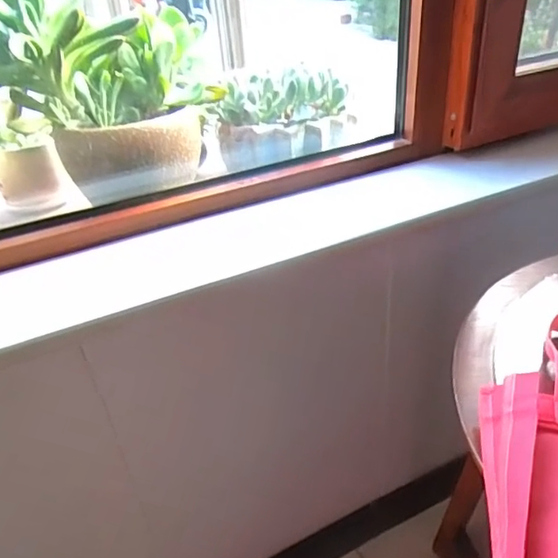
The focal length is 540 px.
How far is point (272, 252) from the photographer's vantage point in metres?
0.77

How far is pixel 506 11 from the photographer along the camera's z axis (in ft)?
2.35

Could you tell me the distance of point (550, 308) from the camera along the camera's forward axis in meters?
0.63

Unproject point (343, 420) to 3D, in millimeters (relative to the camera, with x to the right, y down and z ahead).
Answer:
(111, 242, 920)

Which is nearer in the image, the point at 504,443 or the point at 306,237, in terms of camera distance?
the point at 504,443

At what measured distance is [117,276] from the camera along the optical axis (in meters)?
0.73

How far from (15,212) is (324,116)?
489mm

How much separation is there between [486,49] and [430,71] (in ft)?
0.25

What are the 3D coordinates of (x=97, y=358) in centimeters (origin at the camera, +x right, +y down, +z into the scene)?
(-20.0, 8.8, 60.1)

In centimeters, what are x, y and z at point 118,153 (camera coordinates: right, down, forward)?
(-19.5, -15.3, 66.4)

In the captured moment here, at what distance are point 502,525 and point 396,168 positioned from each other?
0.56m

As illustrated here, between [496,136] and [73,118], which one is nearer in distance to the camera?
[73,118]

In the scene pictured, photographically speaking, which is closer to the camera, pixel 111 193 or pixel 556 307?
pixel 556 307

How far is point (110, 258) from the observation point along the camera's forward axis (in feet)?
2.32

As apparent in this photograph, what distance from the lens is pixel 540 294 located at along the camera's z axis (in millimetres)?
639

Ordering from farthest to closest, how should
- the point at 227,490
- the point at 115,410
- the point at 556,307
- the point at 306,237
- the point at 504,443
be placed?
the point at 227,490
the point at 306,237
the point at 115,410
the point at 556,307
the point at 504,443

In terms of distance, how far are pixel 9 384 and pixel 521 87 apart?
30.36 inches

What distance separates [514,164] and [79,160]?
62.4cm

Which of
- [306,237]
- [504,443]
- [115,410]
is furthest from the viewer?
[306,237]

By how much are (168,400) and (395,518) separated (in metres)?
0.51

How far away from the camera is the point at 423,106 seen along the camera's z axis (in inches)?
31.19

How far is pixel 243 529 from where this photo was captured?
918 mm

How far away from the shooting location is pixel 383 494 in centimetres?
98.3
